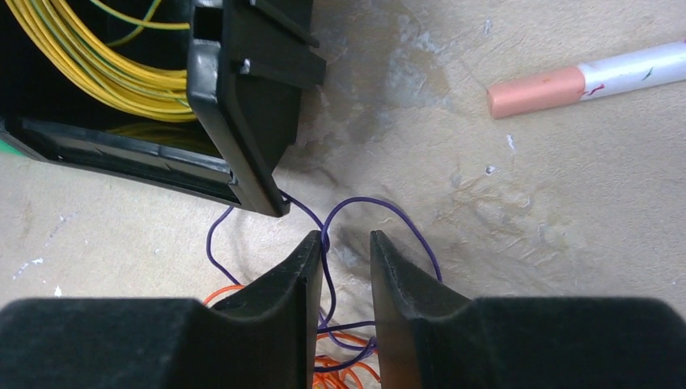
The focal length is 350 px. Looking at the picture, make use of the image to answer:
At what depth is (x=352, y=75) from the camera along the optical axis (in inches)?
5.76

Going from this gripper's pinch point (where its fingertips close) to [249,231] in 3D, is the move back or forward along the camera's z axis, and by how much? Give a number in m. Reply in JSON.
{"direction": "forward", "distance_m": 0.022}

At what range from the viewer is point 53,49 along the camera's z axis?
0.124 metres

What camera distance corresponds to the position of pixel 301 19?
0.129m

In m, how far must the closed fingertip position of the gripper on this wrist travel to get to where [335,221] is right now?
0.013

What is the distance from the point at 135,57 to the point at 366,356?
16.9cm

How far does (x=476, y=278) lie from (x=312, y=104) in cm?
10.3

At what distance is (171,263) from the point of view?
0.187 metres

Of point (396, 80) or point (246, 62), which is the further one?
point (396, 80)

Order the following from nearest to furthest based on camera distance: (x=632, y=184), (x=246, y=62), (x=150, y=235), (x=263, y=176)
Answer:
(x=246, y=62) → (x=263, y=176) → (x=632, y=184) → (x=150, y=235)

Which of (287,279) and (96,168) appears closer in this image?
(287,279)

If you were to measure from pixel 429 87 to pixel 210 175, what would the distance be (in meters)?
0.090

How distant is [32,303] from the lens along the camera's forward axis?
3.5 cm

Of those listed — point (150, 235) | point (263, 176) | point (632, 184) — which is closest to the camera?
point (263, 176)

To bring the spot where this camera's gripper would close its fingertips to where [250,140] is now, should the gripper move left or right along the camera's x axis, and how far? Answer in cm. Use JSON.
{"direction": "left", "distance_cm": 2.5}

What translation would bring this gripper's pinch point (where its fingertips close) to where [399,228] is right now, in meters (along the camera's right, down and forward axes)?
(0.023, -0.003, 0.005)

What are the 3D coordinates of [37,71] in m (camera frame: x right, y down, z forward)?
(-0.121, -0.050, 0.135)

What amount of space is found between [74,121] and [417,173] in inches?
5.35

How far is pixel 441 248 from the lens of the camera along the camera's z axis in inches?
5.99

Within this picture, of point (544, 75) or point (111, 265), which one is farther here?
point (111, 265)

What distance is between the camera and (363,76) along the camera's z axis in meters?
0.145

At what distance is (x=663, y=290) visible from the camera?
13.5 centimetres

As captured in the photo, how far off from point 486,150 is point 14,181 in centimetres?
25.6

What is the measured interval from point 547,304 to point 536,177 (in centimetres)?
11.9

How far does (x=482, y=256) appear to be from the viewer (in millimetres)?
149

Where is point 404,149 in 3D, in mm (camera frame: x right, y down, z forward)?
(23, -21, 147)

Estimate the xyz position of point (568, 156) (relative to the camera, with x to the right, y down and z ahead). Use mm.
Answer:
(84, -17, 134)
